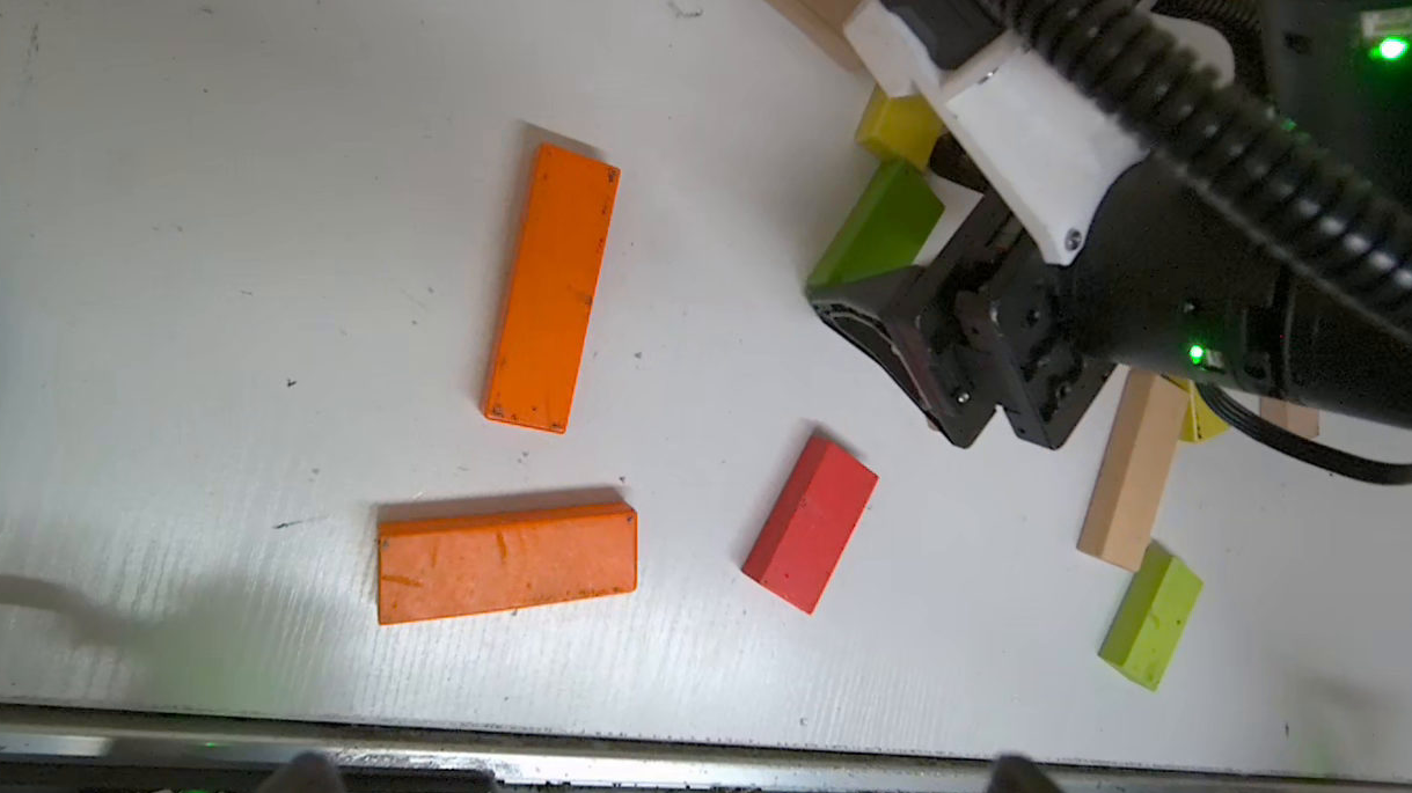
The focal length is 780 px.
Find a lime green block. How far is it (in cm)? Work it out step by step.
Pixel: (1167, 585)
Opposite edges: (1126, 676), (1179, 559)
Apparent span = √((1179 - 1126)² + (676 - 559)²) = 128 px
Real span ≈ 6.1 cm
Depth = focal length · real span / apparent span = 780 · 6.1 / 128 = 37.2 cm
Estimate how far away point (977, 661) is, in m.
0.360
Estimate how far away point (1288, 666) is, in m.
0.454
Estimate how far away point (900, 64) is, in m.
0.216
